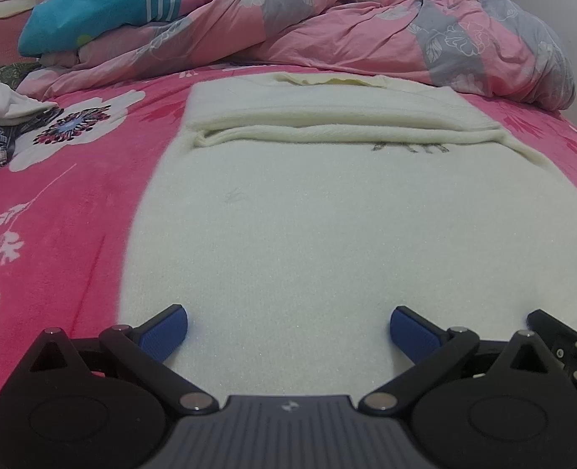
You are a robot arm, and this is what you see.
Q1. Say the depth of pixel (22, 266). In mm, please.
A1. 162 millimeters

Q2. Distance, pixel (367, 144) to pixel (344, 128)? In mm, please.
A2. 28 millimeters

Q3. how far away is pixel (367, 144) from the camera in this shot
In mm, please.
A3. 295 millimeters

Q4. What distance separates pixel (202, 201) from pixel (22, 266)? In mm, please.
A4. 145 millimeters

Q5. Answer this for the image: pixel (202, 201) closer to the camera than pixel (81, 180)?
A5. Yes

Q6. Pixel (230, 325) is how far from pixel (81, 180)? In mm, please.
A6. 226 millimeters

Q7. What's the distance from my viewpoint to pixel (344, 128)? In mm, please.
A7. 291 millimeters

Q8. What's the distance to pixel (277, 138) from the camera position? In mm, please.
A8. 288 millimeters

